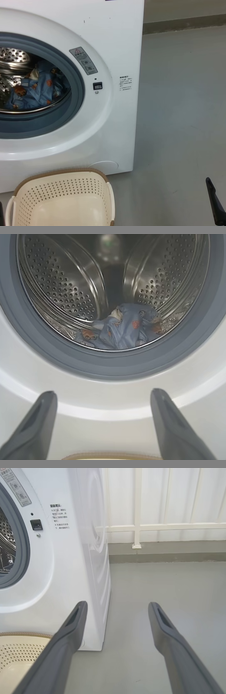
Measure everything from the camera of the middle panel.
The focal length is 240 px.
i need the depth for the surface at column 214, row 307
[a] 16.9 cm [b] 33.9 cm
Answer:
b
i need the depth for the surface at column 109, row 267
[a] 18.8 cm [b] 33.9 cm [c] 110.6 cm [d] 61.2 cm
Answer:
d
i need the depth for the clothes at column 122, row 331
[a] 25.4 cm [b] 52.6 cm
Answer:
b
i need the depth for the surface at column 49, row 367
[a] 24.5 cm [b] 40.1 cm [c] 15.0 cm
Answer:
b
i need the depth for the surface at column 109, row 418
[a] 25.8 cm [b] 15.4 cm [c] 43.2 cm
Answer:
c
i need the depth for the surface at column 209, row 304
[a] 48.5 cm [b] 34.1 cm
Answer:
b
